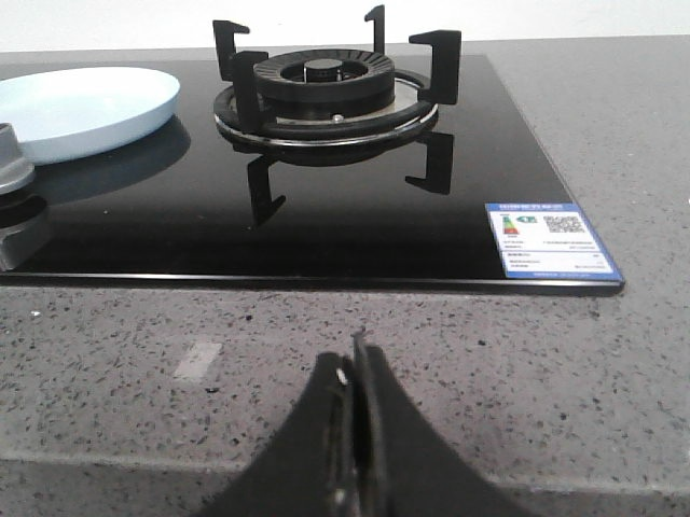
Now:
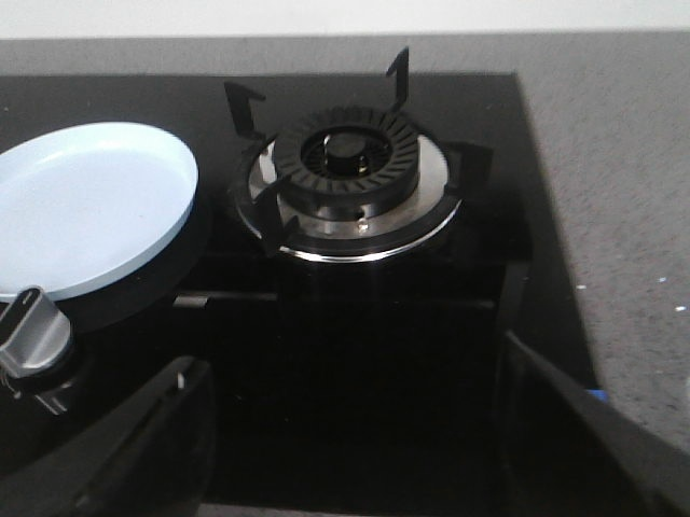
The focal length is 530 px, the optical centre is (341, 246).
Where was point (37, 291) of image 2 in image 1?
[6, 125]
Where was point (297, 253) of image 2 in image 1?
[271, 141]
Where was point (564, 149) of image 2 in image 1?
[531, 92]
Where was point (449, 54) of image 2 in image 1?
[424, 51]
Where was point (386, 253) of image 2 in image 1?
[360, 139]
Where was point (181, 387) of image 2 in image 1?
on the gripper
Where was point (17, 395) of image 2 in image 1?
out of view
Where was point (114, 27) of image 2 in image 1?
[119, 40]
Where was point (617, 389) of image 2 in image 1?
[592, 213]
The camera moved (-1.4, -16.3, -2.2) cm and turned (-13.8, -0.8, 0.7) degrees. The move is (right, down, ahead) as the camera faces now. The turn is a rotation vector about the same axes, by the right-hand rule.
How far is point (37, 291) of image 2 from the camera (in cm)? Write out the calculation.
Match in image 1: (6, 125)
Lens distortion: small
Without the rotation = (6, 125) rotated by (13.8, 0.8, -0.7) degrees = (-15, -14)
Parallax in y = -14 - 291 = -305 px
Pixels from centre = -14 - 246 = -260 px
Depth = (focal length * move down - pixels from centre * move ahead) / parallax = (530 * (-16.3) - (-260) * (-2.2)) / (-305) = (-8639 - 572) / (-305) = -9211 / (-305) = 30.2 cm
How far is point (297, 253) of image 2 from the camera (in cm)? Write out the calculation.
Match in image 1: (271, 141)
Lens distortion: small
Without the rotation = (271, 141) rotated by (13.8, 0.8, -0.7) degrees = (271, 0)
Parallax in y = 0 - 253 = -253 px
Pixels from centre = 0 - 246 = -246 px
Depth = (focal length * move down - pixels from centre * move ahead) / parallax = (530 * (-16.3) - (-246) * (-2.2)) / (-253) = (-8639 - 541.2) / (-253) = -9180.2 / (-253) = 36.3 cm
